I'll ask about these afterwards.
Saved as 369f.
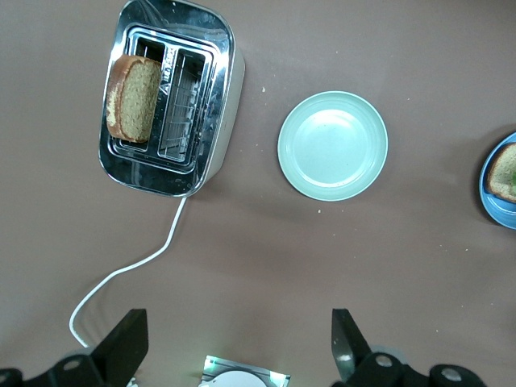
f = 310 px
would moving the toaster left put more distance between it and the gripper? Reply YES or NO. YES.
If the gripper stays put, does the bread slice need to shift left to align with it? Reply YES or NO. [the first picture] NO.
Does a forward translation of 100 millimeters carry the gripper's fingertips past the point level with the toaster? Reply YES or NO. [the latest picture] NO.
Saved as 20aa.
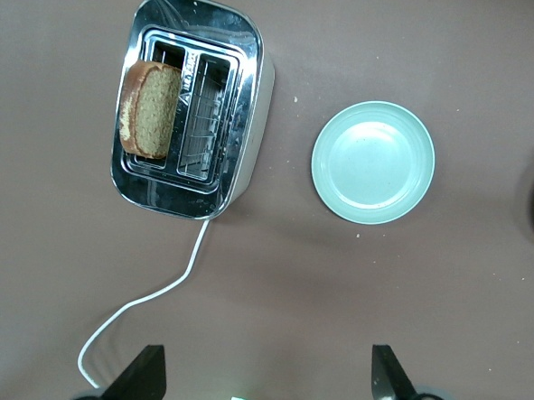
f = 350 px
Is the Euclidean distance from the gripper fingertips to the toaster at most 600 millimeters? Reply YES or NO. YES.
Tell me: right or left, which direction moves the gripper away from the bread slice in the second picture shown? right
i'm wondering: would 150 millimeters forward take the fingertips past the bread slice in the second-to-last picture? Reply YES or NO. NO.
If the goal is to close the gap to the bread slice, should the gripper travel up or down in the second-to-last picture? up
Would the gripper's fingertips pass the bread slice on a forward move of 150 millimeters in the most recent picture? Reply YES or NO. NO.
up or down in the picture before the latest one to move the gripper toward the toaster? up
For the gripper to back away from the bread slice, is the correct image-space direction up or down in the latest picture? down
